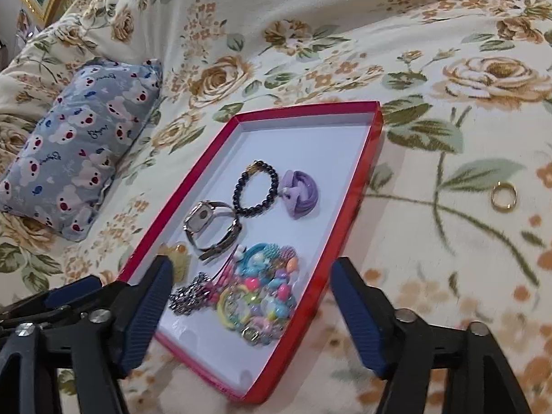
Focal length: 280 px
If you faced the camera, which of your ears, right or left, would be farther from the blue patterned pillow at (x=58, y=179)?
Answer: left
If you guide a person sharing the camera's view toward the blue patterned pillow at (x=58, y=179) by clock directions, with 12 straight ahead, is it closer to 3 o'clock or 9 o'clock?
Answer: 9 o'clock
